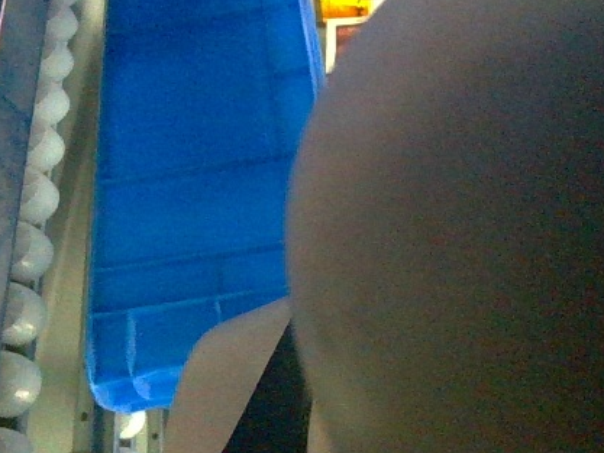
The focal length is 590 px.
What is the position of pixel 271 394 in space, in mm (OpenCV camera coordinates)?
(-4, 23, 80)

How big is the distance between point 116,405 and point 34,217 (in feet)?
0.37

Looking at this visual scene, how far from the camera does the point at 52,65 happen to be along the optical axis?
340mm

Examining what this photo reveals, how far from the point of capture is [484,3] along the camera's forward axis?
5.3 centimetres

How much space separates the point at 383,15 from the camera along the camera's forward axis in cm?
6.2

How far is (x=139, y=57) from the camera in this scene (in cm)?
41.4

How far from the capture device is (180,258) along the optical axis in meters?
0.34

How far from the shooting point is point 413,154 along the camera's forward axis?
53 millimetres

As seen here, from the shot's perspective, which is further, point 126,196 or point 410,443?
point 126,196

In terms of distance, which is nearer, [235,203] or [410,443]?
[410,443]

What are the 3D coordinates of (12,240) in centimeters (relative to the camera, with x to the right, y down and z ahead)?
(-15.6, 0.8, 31.3)

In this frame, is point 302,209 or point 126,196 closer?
point 302,209

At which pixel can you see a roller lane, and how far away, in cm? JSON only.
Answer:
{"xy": [23, 252], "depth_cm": 30.2}

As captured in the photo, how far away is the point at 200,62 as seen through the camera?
1.344 feet

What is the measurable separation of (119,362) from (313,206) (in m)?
0.28

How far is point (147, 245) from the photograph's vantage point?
0.34m

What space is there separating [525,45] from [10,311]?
284 mm
